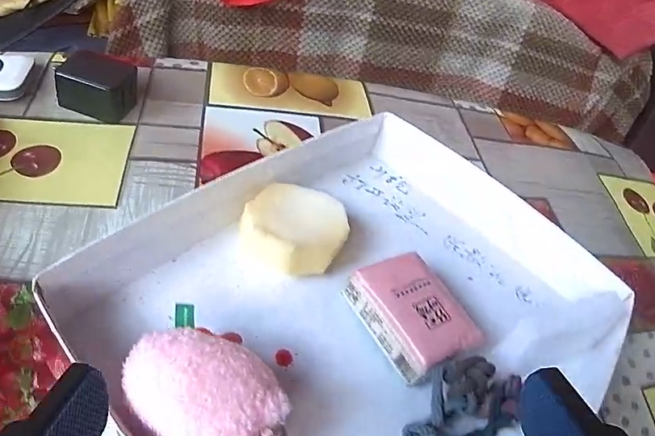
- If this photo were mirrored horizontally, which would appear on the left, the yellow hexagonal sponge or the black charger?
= the yellow hexagonal sponge
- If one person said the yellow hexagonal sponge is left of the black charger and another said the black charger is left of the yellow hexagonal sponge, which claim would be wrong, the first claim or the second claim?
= the first claim
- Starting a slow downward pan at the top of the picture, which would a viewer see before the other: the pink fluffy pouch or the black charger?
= the black charger
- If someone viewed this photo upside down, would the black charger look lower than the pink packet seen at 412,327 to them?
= yes
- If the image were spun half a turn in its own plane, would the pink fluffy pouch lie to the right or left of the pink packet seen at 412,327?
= right
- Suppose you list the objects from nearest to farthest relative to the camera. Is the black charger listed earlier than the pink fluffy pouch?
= no
